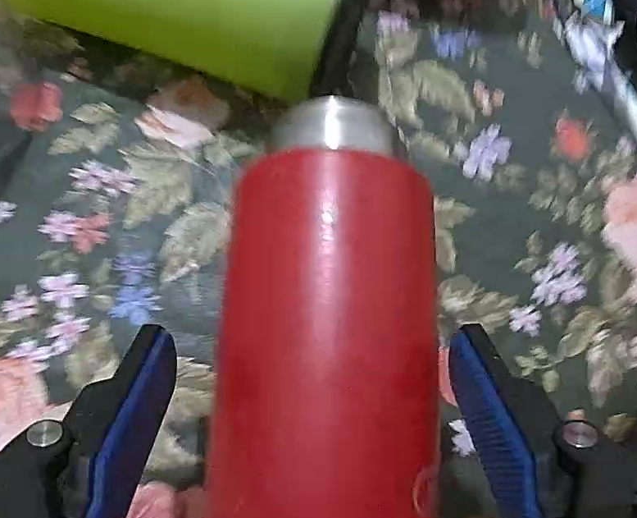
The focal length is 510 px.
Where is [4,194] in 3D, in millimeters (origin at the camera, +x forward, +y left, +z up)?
(174, 127, 23)

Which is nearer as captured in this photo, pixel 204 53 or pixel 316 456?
pixel 316 456

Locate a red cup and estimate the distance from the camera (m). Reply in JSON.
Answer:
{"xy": [325, 349], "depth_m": 0.108}

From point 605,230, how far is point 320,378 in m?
0.161

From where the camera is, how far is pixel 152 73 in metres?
0.200

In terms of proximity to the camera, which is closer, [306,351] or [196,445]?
[306,351]

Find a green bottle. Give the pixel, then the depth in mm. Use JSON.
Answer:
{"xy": [172, 2], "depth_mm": 157}

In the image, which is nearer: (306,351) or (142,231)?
(306,351)

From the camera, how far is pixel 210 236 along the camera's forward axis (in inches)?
7.05

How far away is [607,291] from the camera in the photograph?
189 millimetres

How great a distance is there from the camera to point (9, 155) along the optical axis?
0.591 feet

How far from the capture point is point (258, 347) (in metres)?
0.112

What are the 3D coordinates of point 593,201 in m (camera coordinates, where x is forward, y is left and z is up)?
(0.203, -0.124, 0.023)

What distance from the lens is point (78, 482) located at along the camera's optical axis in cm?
6.9

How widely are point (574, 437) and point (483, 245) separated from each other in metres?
0.120

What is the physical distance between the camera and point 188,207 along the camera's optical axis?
0.597 feet

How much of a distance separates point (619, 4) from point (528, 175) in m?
0.572

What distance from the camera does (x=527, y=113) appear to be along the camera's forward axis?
8.45 inches

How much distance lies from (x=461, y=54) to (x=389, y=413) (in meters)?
0.183
